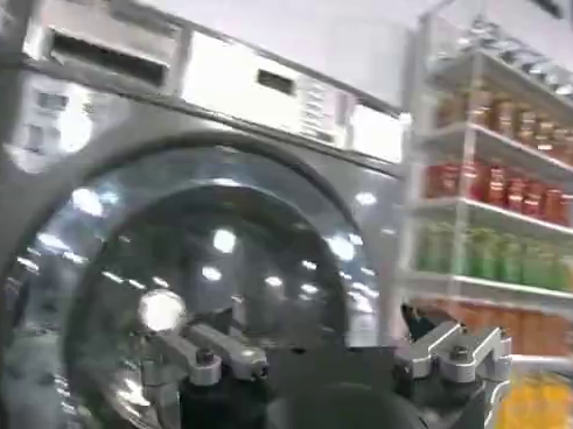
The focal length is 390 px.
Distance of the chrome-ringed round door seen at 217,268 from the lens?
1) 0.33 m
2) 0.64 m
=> 2
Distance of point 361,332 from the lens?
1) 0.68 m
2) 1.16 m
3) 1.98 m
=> 1
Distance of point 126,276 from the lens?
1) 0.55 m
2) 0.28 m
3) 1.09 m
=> 1
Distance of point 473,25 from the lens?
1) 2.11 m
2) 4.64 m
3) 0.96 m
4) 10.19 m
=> 1
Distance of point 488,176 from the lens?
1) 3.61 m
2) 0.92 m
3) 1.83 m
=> 3
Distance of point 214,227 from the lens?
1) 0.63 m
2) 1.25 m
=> 1
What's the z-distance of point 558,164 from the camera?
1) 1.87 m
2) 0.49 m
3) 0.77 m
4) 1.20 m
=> 1
